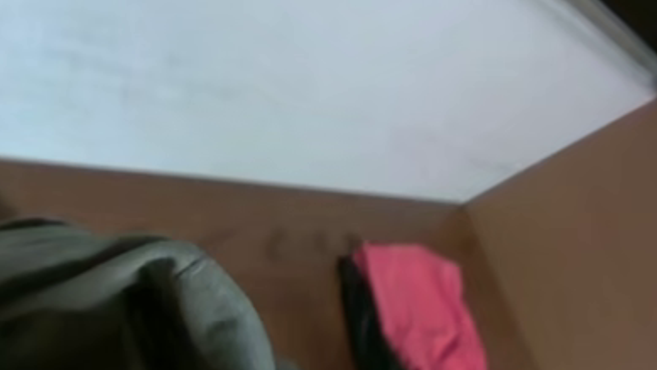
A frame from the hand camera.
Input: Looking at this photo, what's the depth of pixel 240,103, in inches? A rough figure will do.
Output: Pixel 240,103 sits about 20 inches away.
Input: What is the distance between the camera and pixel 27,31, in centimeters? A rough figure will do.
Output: I'd say 34 centimeters.
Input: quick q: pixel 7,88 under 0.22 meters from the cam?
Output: no
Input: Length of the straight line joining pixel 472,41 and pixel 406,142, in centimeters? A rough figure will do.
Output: They're about 20 centimeters apart.
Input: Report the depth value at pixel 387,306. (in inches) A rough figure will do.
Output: Pixel 387,306 sits about 29 inches away.
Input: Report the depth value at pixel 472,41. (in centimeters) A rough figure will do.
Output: I'd estimate 57 centimeters.
